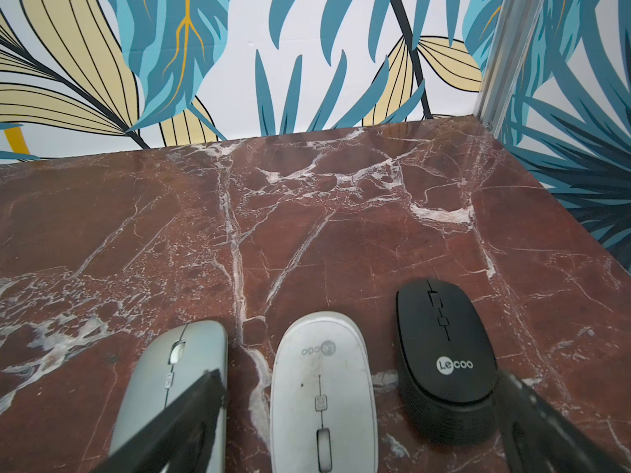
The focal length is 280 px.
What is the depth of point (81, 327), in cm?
21.1
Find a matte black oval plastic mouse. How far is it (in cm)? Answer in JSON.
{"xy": [446, 353], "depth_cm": 16.3}
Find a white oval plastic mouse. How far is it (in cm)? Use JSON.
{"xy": [322, 413], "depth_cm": 14.8}
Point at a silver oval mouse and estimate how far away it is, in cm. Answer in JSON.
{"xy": [188, 351], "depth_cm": 17.6}
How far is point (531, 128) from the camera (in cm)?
39.5
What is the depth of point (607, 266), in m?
0.240
